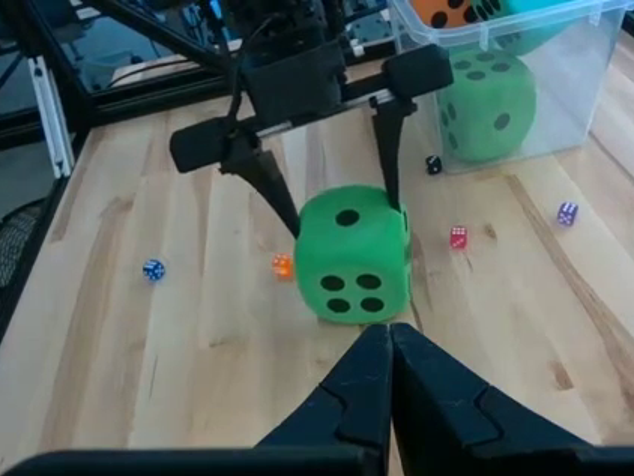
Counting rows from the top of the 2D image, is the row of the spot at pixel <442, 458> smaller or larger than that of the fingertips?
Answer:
Larger
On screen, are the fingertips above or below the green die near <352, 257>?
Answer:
Below
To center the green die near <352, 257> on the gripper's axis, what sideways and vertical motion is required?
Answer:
Left by 1.0 centimetres, down by 5.5 centimetres
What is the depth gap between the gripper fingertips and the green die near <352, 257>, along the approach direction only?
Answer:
Approx. 21.5 centimetres
